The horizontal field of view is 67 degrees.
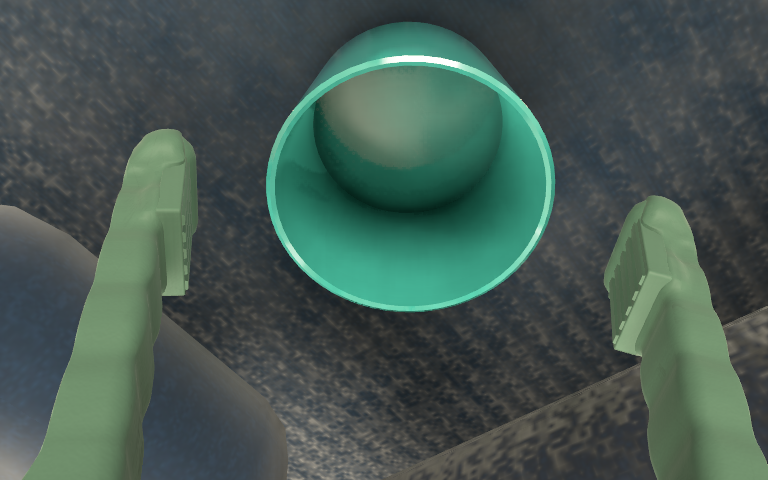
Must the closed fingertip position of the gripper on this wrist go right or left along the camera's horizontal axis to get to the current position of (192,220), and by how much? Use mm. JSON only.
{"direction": "left", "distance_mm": 63}

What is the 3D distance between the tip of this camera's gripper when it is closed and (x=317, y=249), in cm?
5.3

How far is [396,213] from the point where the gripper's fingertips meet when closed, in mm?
87

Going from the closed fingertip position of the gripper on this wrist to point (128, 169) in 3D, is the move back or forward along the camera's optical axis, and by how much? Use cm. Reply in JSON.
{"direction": "back", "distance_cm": 2.7}

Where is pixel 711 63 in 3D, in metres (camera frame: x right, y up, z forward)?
(0.132, 0.071, 0.235)

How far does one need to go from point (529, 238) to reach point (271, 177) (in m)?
0.09

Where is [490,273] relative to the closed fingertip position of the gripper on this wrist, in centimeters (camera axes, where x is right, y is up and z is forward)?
(3.1, -2.1, 3.5)

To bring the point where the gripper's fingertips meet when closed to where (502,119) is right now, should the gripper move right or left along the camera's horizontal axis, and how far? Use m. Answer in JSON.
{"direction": "right", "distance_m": 0.041}

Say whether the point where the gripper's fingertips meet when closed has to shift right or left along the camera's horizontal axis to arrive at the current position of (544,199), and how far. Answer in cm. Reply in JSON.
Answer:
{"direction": "right", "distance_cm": 4.5}

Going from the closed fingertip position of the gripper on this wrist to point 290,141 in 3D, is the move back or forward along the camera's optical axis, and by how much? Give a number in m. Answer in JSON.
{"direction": "forward", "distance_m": 0.022}

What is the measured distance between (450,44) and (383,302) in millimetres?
93

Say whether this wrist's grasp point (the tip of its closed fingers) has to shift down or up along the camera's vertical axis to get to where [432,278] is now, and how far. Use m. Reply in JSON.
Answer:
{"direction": "down", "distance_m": 0.024}

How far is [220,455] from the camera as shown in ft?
0.70

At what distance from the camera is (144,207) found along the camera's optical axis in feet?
0.44

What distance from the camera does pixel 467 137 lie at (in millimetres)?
244

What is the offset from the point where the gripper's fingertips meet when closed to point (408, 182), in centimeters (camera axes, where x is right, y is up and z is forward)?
(0.3, 1.6, 8.0)

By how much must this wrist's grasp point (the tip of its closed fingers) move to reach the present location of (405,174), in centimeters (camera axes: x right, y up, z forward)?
(0.2, 1.9, 7.8)

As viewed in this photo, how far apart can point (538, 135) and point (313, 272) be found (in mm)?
89

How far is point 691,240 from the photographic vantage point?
15.6cm

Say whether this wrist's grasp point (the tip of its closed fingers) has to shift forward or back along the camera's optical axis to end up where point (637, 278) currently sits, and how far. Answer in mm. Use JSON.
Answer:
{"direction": "back", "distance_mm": 29}
